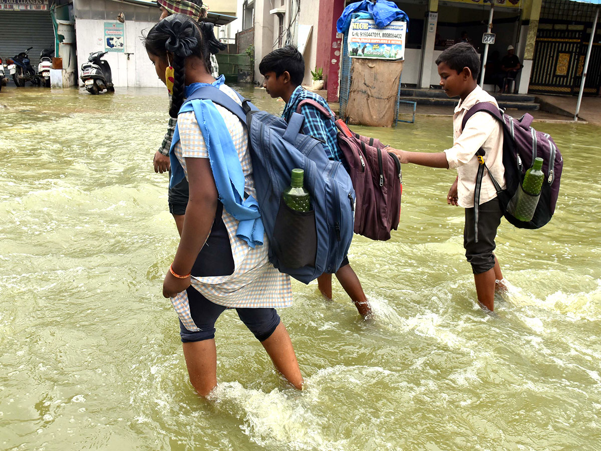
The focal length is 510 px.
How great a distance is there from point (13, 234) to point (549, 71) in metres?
17.4

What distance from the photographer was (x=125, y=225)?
482 cm

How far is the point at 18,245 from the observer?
4.19 metres

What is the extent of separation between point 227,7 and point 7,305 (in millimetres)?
31319

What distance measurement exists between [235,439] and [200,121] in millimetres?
1374

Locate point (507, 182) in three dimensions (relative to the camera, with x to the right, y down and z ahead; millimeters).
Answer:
(1240, -259, 3051)

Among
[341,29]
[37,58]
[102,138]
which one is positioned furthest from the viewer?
[37,58]

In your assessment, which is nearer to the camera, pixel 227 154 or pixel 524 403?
pixel 227 154

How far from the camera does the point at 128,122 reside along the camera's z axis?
34.4ft

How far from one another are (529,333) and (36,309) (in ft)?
10.2

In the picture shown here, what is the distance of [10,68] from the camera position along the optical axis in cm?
1727

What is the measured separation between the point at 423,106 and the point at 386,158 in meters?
12.9

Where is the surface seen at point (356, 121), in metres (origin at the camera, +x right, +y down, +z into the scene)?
(1.20, -2.23, 10.93)

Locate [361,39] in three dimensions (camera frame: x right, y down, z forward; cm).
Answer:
(122, -372, 1022)

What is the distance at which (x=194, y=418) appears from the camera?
2326 mm

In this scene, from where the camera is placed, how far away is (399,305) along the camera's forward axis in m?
3.50

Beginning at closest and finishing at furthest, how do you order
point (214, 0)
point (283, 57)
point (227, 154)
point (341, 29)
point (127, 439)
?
1. point (227, 154)
2. point (127, 439)
3. point (283, 57)
4. point (341, 29)
5. point (214, 0)

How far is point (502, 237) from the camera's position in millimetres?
4891

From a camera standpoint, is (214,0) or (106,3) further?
(214,0)

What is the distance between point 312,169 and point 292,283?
201cm

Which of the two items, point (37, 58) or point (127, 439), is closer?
point (127, 439)

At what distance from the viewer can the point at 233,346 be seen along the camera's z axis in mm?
2961

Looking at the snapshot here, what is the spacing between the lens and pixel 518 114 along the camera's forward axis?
548 inches
